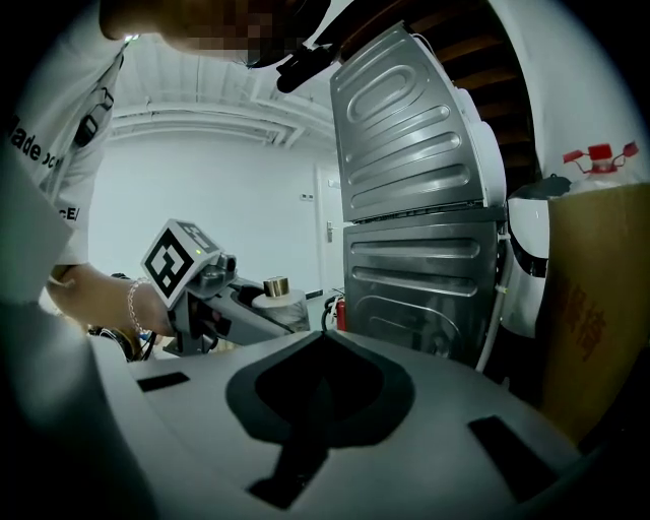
- farthest of point x=304, y=273 and the bottle at x=272, y=294: point x=304, y=273
- farthest of point x=252, y=351 and point x=235, y=214: point x=235, y=214
- farthest of point x=329, y=205 and point x=264, y=315: point x=329, y=205
- farthest of point x=237, y=351 and point x=458, y=178: point x=458, y=178
- distance from the bottle at x=272, y=294 to point x=237, y=351: 11 centimeters
- d(point x=264, y=315, point x=304, y=273): 202 centimeters
- range point x=252, y=351 to point x=458, y=178: 47 centimeters
- Distance (point x=235, y=214, point x=329, y=205): 136 centimeters
